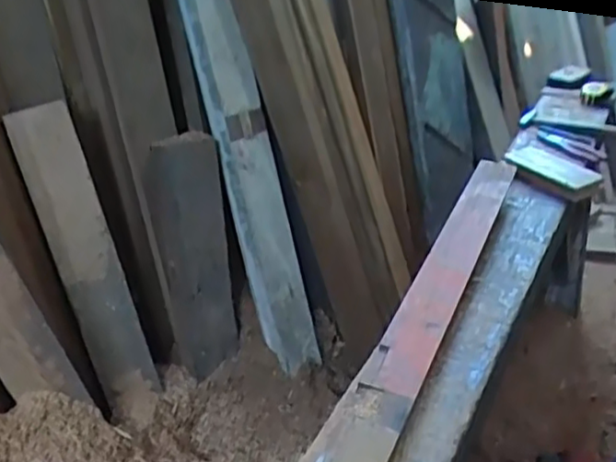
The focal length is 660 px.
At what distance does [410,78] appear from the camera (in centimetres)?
148.8

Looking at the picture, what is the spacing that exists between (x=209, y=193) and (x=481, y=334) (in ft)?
1.960

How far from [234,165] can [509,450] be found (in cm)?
104.2

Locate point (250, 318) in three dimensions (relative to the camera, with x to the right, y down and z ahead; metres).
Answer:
(-0.129, 0.198, 1.486)

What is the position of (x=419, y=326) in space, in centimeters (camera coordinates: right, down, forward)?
(17.6, 15.1, 105.9)

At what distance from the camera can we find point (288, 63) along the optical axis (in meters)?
1.280

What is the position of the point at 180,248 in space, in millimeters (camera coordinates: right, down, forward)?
(-266, 36, 1372)

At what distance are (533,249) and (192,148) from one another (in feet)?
2.387

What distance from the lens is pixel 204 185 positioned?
4.402ft

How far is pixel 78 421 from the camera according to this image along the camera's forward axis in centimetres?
119.0

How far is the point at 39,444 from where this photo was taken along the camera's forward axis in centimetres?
112.0

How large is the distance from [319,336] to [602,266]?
4.358 ft

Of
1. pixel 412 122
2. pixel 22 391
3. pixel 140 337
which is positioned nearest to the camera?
pixel 22 391

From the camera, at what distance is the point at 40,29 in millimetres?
1165

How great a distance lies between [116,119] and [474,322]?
762mm

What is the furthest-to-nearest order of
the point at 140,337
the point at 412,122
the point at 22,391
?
1. the point at 412,122
2. the point at 140,337
3. the point at 22,391

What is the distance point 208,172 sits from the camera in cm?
133.8

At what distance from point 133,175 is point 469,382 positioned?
2.447 ft

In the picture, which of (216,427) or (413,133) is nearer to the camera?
(216,427)

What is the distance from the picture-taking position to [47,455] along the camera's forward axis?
3.682ft

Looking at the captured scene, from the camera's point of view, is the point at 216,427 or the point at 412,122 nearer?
the point at 216,427

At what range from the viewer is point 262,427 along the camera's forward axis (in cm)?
145.8

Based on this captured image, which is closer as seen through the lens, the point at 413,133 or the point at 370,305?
the point at 370,305
